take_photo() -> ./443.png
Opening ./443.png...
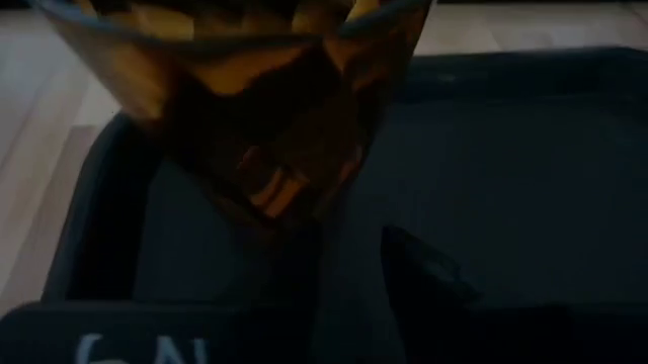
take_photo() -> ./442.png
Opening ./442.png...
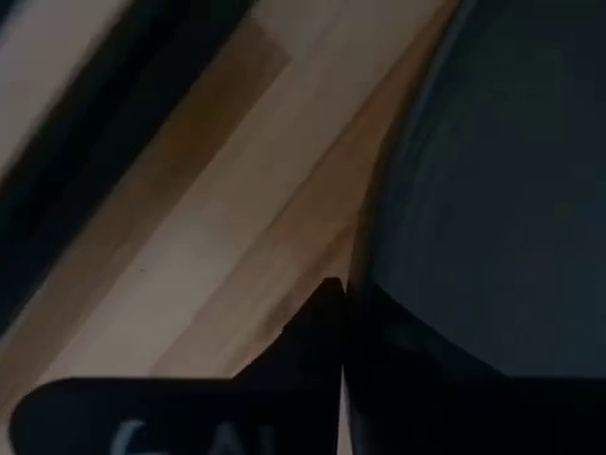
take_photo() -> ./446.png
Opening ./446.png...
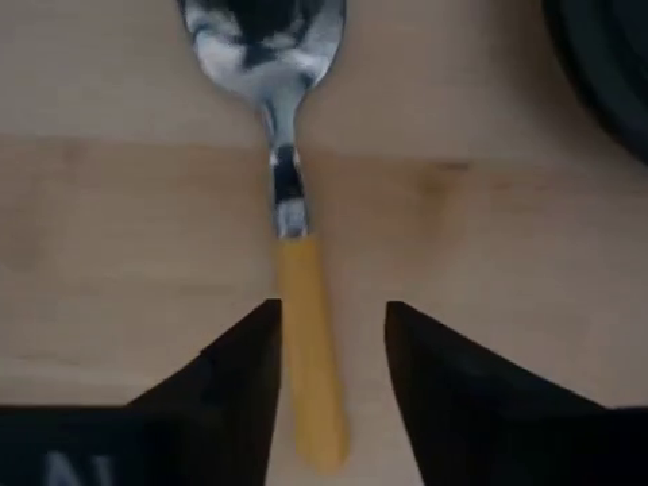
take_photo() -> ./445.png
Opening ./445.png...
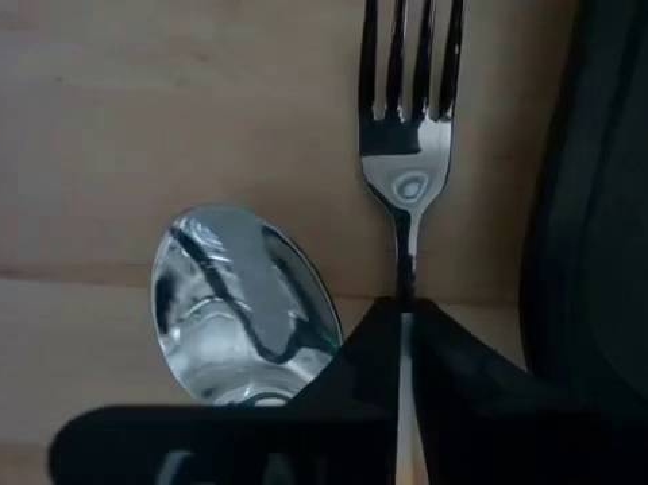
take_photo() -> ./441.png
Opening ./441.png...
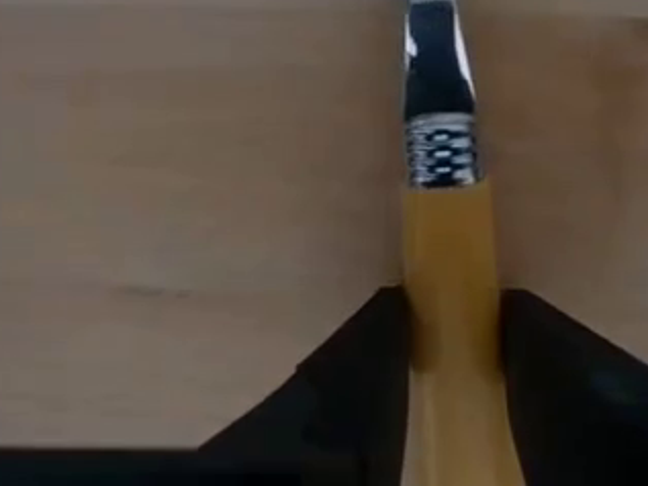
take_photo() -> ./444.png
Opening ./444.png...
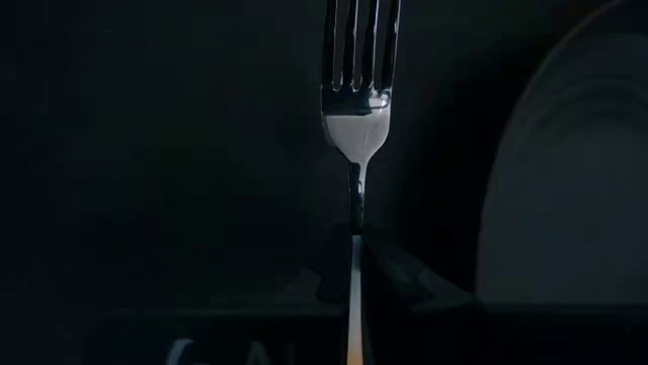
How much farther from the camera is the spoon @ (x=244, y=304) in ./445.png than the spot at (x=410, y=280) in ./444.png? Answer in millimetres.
34 millimetres.
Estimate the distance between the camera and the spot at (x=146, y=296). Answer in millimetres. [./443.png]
128 millimetres.
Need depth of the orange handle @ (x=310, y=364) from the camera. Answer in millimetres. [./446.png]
154 millimetres.
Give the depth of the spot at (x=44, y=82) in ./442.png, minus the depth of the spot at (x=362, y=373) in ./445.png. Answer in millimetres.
25 millimetres.
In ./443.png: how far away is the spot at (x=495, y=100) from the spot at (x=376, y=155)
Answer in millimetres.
85 millimetres.
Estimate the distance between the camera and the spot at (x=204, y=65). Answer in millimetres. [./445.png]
95 millimetres.
